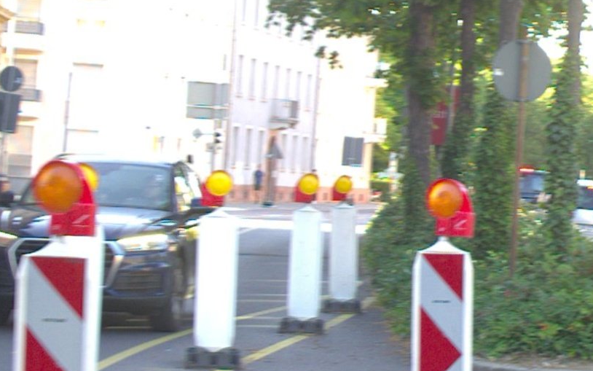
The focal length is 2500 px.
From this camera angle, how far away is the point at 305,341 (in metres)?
22.1

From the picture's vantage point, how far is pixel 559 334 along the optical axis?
63.7ft

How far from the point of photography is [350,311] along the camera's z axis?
2711cm

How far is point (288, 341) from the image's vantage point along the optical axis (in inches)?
861
